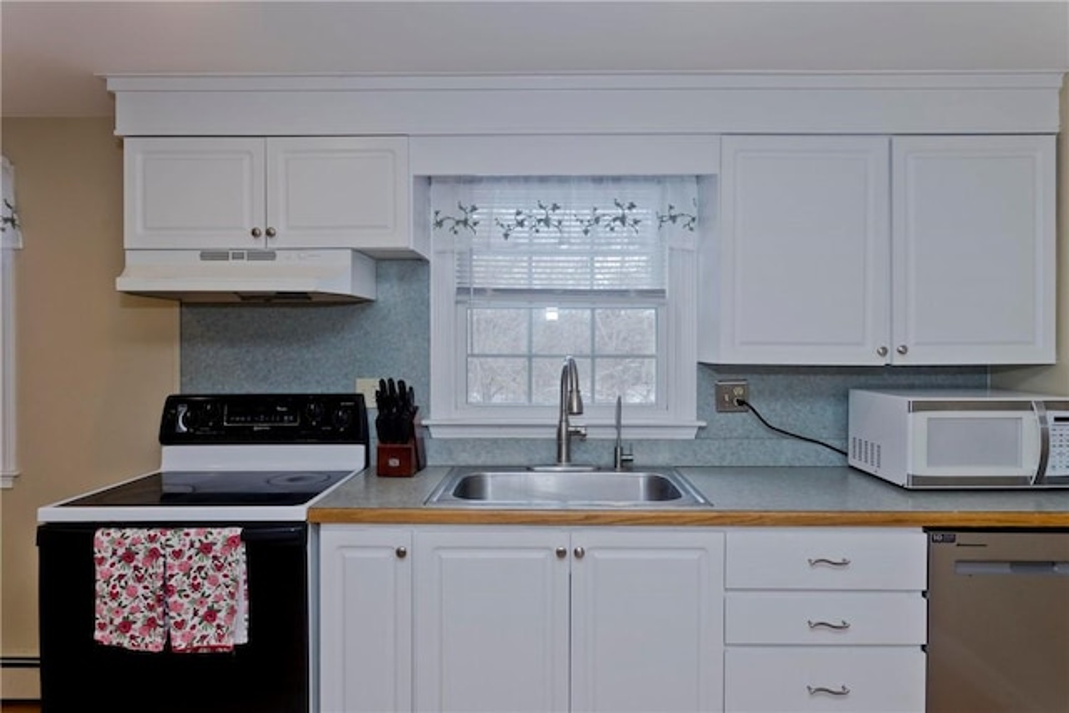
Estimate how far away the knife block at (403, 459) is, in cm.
218.8
